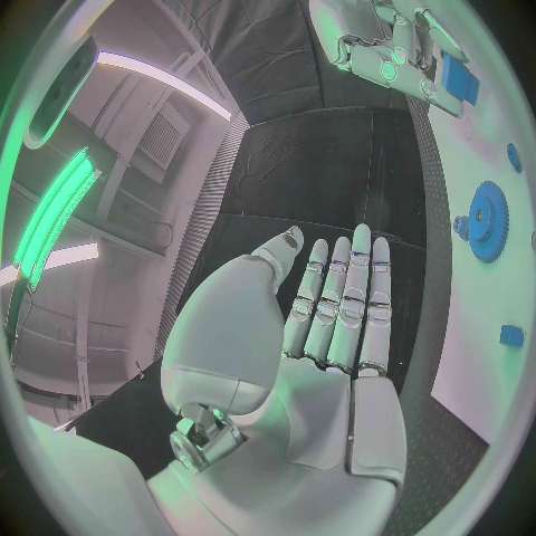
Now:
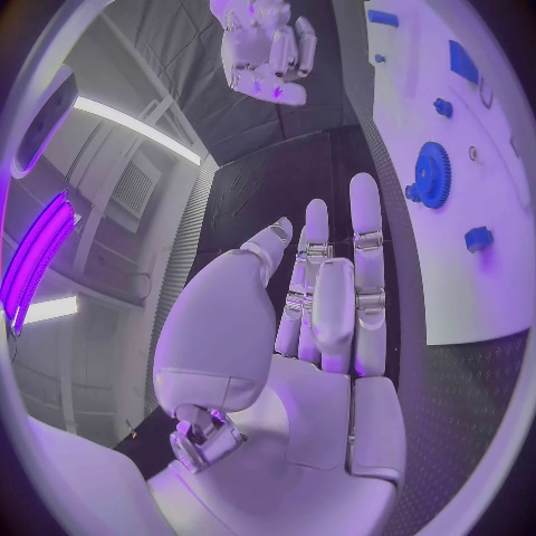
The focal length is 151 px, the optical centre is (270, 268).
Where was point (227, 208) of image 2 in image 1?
[254, 170]
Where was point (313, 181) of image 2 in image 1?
[349, 160]
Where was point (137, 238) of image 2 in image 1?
[163, 188]
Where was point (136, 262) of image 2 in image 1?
[160, 212]
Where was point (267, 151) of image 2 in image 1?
[303, 117]
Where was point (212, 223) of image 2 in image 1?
[238, 184]
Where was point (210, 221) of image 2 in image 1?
[236, 181]
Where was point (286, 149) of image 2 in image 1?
[324, 118]
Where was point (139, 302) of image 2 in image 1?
[160, 250]
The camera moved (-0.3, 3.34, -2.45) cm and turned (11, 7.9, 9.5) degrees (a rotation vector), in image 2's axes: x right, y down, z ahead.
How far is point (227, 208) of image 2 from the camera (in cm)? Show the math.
Match in image 1: (254, 170)
Lens distortion: too large to triangulate
Depth ≈ 104.7 cm
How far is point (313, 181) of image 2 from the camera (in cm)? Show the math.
Match in image 1: (349, 160)
Lens distortion: too large to triangulate
Depth ≈ 77.7 cm
